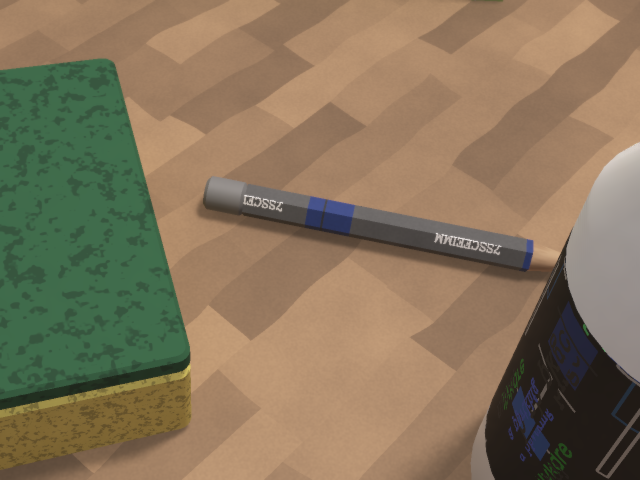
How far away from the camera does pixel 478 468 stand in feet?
0.70

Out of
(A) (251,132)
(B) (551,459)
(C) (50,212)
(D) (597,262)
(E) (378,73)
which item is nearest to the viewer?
(D) (597,262)

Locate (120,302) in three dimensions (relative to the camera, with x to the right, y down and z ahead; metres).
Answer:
(-0.044, 0.014, 0.203)

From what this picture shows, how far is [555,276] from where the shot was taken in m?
0.17

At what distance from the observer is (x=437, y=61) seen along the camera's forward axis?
32.2 cm

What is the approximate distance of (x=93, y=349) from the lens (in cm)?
19.5

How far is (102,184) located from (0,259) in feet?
0.10

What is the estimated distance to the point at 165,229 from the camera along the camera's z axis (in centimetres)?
26.0

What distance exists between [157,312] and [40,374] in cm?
2.8

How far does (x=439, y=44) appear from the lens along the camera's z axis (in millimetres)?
328

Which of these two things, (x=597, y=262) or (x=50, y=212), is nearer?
(x=597, y=262)

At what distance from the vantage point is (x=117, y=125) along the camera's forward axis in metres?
0.24

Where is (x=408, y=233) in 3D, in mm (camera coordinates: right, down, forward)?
(25, -2, 258)

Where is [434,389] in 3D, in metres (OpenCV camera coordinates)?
(0.029, 0.038, 0.235)

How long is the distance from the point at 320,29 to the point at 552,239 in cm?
11.6

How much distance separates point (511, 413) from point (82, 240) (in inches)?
4.12

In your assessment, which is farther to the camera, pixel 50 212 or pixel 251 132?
pixel 251 132

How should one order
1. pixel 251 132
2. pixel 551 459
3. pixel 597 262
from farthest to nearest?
pixel 251 132 → pixel 551 459 → pixel 597 262

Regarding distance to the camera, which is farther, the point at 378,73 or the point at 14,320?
the point at 378,73

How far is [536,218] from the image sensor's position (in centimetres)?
27.7

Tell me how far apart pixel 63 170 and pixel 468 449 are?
0.12m

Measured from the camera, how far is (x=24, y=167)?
227mm

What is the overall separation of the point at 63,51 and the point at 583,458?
217mm
